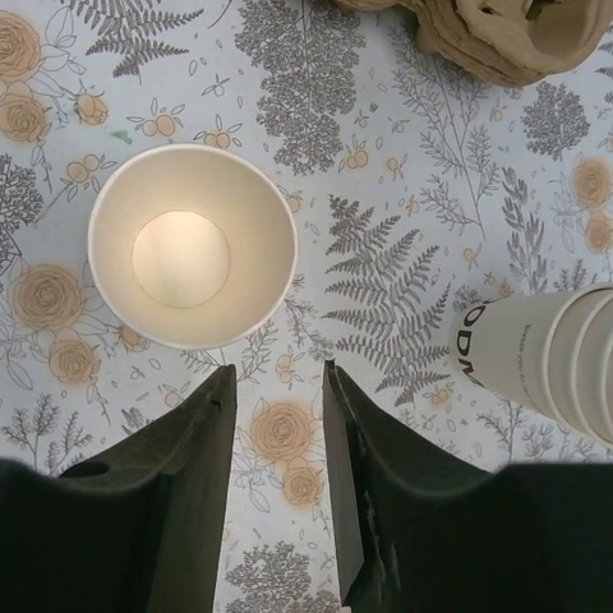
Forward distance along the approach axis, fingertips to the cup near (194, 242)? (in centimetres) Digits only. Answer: 15.8
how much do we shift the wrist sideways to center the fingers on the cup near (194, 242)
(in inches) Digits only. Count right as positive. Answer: -2.2
